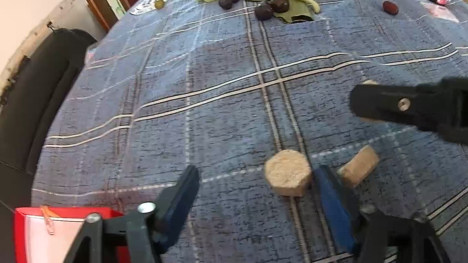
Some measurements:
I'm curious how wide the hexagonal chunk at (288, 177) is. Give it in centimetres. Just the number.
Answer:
2.7
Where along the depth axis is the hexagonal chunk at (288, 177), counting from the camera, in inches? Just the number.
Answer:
4.2
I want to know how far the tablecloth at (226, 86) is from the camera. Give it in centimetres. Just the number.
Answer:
17.4
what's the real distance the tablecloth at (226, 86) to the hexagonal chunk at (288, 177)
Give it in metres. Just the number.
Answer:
0.101
